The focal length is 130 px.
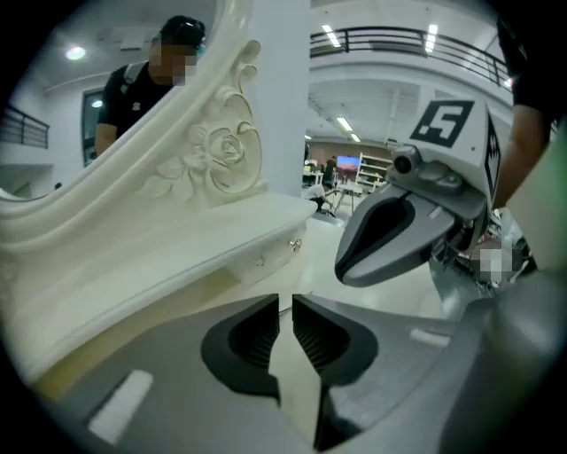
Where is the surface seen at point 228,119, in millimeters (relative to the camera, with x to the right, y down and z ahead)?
(-93, -178, 173)

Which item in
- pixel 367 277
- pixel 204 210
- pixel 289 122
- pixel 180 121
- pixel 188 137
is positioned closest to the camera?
pixel 367 277

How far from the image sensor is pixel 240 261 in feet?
0.53

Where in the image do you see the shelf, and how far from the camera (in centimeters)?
(177, 238), 13.2 centimeters

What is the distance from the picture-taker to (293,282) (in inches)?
7.81

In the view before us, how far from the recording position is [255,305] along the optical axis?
0.09 metres

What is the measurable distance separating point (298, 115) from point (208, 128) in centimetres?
36.4

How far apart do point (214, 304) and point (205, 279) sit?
1.95 inches

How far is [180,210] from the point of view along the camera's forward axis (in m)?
0.17

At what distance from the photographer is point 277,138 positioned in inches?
13.00

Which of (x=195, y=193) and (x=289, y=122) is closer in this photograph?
(x=195, y=193)

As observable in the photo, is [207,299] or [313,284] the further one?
[313,284]

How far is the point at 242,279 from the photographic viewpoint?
184mm

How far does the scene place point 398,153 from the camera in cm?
8.8

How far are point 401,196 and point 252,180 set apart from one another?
0.24m

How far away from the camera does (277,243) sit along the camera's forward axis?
18.9 centimetres

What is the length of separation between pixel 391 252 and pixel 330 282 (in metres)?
0.14

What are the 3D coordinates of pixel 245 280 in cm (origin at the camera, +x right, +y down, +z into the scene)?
(-5.6, 7.5, 18.0)
